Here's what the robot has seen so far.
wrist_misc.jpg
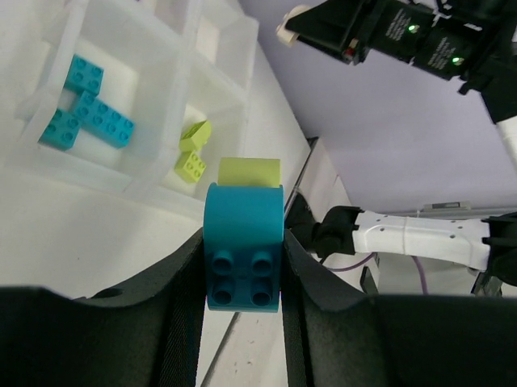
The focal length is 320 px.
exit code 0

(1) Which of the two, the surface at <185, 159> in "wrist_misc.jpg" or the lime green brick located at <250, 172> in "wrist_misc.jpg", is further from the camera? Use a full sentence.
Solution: Comparing the lime green brick located at <250, 172> in "wrist_misc.jpg" and the surface at <185, 159> in "wrist_misc.jpg", the more distant object is the surface at <185, 159> in "wrist_misc.jpg".
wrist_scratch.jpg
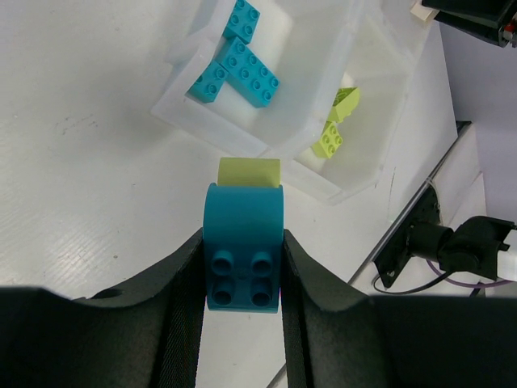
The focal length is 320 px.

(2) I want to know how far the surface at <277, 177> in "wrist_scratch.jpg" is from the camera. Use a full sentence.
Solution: The surface at <277, 177> in "wrist_scratch.jpg" is at a depth of 15.0 cm.
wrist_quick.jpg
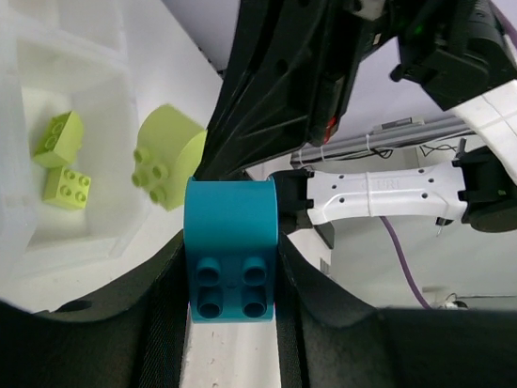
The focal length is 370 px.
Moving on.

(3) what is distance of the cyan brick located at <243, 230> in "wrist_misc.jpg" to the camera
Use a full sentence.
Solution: Seen from the camera, the cyan brick located at <243, 230> in "wrist_misc.jpg" lies at a depth of 12.1 cm.
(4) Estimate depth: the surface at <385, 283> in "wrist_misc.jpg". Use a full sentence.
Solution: From the lens, the surface at <385, 283> in "wrist_misc.jpg" is about 130.6 cm away.
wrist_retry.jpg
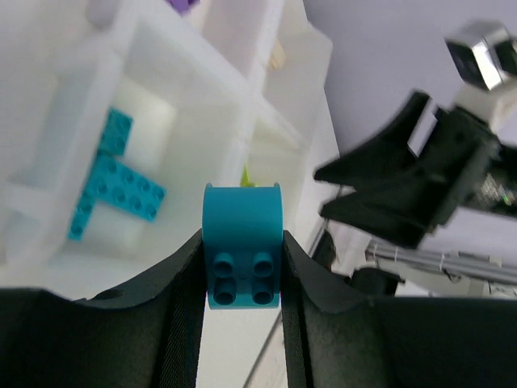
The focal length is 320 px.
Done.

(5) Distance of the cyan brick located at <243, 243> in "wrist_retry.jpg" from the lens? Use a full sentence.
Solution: From where the picture was taken, the cyan brick located at <243, 243> in "wrist_retry.jpg" is about 12.1 cm away.
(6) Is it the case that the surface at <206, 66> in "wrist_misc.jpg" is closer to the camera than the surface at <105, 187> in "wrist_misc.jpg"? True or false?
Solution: false
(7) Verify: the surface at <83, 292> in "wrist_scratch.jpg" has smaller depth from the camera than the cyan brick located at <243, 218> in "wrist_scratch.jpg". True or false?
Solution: false
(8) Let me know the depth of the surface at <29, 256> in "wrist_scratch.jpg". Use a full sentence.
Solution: The distance from the camera to the surface at <29, 256> in "wrist_scratch.jpg" comes out to 23.8 cm.
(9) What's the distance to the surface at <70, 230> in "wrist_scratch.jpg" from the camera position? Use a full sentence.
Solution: From where the picture was taken, the surface at <70, 230> in "wrist_scratch.jpg" is about 25.2 cm away.
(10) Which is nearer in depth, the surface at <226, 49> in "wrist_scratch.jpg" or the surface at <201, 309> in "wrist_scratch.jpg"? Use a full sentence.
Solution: Measured from the camera, the closer of the surface at <226, 49> in "wrist_scratch.jpg" and the surface at <201, 309> in "wrist_scratch.jpg" is the surface at <201, 309> in "wrist_scratch.jpg".
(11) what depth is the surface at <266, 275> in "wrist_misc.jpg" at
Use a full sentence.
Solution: The surface at <266, 275> in "wrist_misc.jpg" appears at a camera distance of 12.1 cm.
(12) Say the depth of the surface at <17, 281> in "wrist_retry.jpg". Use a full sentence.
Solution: The range from the camera to the surface at <17, 281> in "wrist_retry.jpg" is 17.2 cm.
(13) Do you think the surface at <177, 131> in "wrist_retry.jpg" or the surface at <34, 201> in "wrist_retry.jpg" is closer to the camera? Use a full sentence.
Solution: When the surface at <177, 131> in "wrist_retry.jpg" and the surface at <34, 201> in "wrist_retry.jpg" are compared by distance to the camera, the closer is the surface at <34, 201> in "wrist_retry.jpg".
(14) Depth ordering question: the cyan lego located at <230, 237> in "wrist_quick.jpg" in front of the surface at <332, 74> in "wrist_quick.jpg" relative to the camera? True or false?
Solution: true
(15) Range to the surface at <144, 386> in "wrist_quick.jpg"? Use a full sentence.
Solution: In camera coordinates, the surface at <144, 386> in "wrist_quick.jpg" has a depth of 7.5 cm.
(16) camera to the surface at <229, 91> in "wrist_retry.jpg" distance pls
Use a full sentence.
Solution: The distance from the camera to the surface at <229, 91> in "wrist_retry.jpg" is 24.5 cm.
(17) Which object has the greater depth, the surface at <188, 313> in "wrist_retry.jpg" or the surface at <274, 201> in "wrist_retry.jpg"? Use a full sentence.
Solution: Of the surface at <188, 313> in "wrist_retry.jpg" and the surface at <274, 201> in "wrist_retry.jpg", the one with the larger depth is the surface at <274, 201> in "wrist_retry.jpg".
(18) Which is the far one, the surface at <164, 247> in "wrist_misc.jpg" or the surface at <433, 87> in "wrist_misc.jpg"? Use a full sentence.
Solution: Of the surface at <164, 247> in "wrist_misc.jpg" and the surface at <433, 87> in "wrist_misc.jpg", the one farther from the camera is the surface at <433, 87> in "wrist_misc.jpg".
